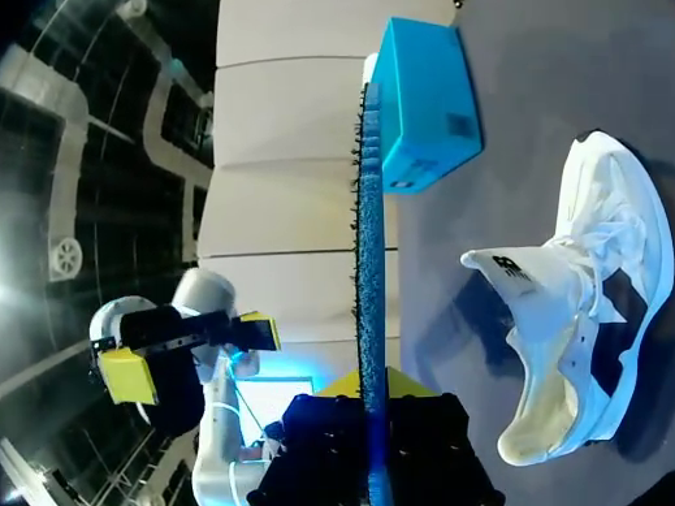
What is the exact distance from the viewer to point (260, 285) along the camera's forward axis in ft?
5.818

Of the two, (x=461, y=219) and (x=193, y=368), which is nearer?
(x=193, y=368)

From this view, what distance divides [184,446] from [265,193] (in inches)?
232.25

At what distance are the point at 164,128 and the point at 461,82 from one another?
5.835 metres

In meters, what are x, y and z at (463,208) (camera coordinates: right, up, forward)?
(0.231, 0.085, 0.465)

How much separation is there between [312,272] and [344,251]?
241 millimetres

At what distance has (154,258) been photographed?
4.725 m

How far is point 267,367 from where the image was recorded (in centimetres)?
197.0

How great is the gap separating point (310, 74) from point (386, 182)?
158.2 cm

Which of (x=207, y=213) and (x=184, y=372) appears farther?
(x=207, y=213)

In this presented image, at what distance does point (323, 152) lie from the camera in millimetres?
1907

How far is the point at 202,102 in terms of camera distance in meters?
5.042

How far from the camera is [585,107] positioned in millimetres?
160

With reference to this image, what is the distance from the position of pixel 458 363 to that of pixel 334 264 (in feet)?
4.207

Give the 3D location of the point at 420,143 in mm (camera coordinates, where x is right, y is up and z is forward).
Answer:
(124, 171, 387)

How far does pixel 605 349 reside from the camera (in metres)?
0.108

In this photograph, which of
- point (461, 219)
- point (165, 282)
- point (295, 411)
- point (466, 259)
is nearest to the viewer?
point (295, 411)

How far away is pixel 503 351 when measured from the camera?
13.20 inches

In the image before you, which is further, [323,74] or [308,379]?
[308,379]

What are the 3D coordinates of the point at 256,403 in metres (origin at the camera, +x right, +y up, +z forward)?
(-0.667, -1.149, 1.841)

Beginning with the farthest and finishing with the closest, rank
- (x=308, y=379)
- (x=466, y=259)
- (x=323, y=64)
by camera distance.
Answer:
(x=308, y=379) > (x=323, y=64) > (x=466, y=259)

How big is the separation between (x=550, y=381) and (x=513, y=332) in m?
0.079

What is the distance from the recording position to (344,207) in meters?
1.798
